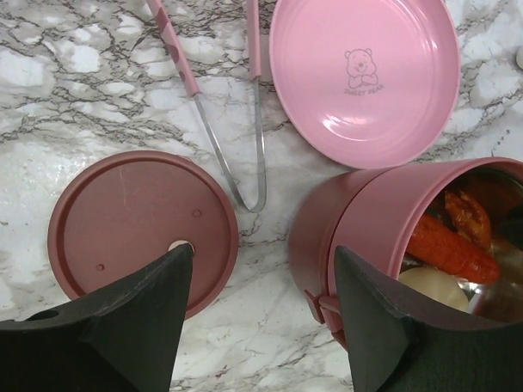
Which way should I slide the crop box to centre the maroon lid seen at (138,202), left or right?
Left.

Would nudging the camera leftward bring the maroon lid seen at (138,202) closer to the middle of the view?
Yes.

